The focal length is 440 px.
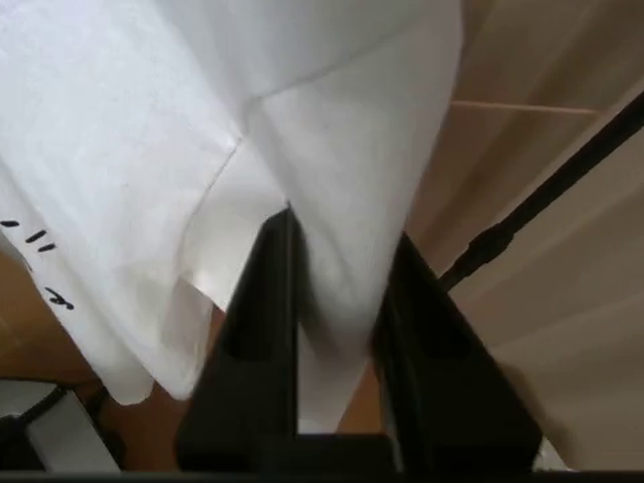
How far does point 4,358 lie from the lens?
105.4 centimetres

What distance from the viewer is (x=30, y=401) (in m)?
0.80

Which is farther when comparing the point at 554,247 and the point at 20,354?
the point at 20,354

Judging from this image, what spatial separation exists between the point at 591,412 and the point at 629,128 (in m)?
0.89

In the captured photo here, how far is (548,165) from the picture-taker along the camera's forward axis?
0.70 metres

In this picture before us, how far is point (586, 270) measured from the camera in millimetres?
776

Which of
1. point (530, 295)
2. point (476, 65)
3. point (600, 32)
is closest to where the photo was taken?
point (600, 32)

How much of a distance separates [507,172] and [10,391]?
3.401 feet

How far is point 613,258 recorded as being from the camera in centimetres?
72.3

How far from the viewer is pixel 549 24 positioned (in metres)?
0.59

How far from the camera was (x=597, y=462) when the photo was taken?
1080mm

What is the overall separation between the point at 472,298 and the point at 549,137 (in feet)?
1.56

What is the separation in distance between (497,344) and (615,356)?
275 mm

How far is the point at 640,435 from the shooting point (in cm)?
92.4

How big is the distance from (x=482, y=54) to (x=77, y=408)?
3.232 feet

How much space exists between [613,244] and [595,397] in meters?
0.42

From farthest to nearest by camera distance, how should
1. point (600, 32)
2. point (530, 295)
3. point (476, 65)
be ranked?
point (530, 295)
point (476, 65)
point (600, 32)

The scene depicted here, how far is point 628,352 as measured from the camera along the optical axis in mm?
815

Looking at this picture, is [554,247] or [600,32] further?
[554,247]

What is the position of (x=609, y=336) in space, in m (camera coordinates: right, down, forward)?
(0.530, 0.175, 0.821)

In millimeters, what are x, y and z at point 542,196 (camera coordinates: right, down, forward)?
(207, -42, 418)

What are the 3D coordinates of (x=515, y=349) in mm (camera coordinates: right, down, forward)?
(456, 256, 1043)
